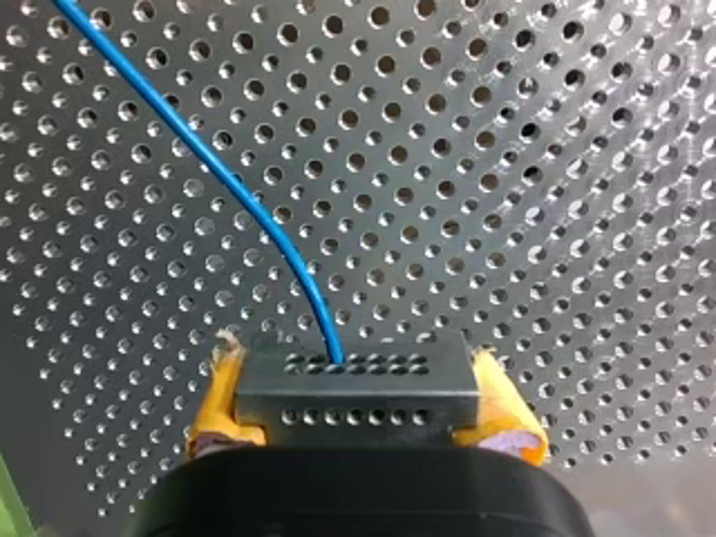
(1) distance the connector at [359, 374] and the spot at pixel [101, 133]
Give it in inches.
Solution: 9.6 in
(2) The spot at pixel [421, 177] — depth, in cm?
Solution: 32.3 cm
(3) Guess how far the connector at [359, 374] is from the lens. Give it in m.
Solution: 0.124 m
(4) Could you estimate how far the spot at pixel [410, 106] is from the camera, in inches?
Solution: 12.1 in
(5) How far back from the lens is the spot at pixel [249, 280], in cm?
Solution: 34.5 cm
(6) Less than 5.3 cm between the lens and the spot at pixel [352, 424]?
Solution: No
